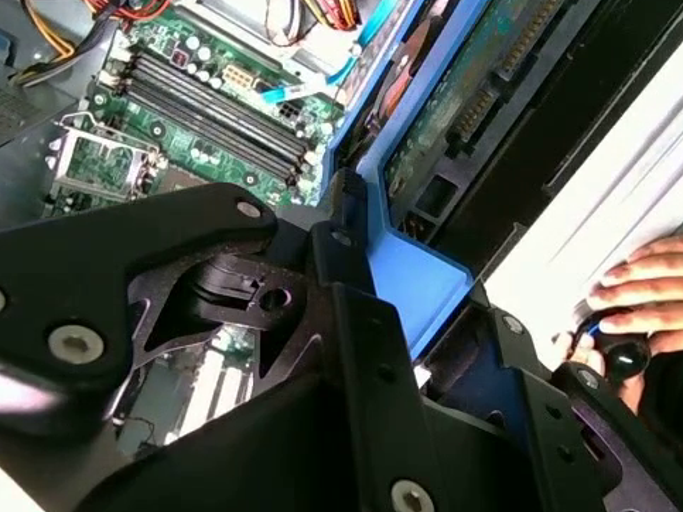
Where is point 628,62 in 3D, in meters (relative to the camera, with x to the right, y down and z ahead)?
(0.063, -0.042, 0.121)

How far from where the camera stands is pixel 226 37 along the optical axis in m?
0.386

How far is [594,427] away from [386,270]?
0.057m

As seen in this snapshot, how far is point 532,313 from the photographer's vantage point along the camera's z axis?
0.504m

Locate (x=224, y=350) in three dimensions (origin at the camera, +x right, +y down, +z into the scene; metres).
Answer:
(-0.106, 0.086, 0.511)

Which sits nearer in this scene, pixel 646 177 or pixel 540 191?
pixel 540 191

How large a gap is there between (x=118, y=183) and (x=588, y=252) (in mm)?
389

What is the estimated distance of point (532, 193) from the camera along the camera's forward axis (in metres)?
0.136

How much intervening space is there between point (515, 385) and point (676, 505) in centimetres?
3.3

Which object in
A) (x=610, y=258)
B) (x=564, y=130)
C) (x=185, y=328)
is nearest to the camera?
(x=185, y=328)

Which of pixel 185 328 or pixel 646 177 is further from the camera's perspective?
pixel 646 177

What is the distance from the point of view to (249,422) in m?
0.073

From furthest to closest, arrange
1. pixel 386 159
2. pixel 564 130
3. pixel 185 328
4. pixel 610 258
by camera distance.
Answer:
pixel 610 258, pixel 386 159, pixel 564 130, pixel 185 328

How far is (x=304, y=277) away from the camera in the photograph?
0.111 metres

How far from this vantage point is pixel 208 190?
108 mm

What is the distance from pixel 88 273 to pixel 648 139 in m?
0.450

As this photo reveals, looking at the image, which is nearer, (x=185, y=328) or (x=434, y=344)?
(x=185, y=328)

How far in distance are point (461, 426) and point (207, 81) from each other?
0.356 m

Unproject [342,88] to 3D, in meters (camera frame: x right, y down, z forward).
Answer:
(0.001, -0.115, 0.388)

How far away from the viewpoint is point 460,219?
0.141 metres

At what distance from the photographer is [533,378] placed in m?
0.103

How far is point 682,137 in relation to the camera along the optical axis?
422 mm

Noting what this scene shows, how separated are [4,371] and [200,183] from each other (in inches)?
14.98
